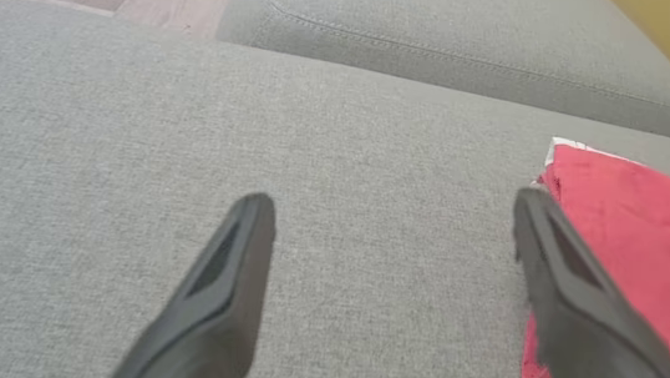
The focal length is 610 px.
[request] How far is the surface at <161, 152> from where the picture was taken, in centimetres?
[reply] 30.0 cm
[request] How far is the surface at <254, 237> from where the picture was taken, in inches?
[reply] 3.8 in
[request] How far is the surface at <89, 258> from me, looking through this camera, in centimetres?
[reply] 24.1 cm
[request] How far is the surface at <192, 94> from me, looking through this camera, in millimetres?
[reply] 353 mm
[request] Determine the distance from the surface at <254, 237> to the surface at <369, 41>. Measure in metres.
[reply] 0.521 m
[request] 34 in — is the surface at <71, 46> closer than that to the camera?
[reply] Yes
